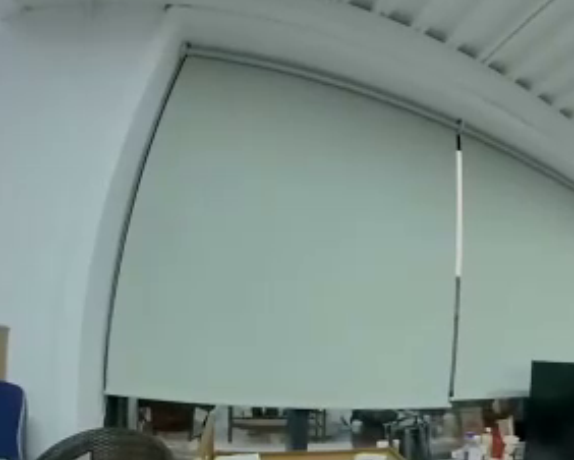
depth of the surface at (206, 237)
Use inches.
59.3in
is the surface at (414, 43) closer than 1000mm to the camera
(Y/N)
N
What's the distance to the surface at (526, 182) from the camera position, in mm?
1954mm
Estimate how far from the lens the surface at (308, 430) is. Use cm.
129.4cm
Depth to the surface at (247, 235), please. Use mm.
1533mm
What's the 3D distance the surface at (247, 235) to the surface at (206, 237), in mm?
190mm
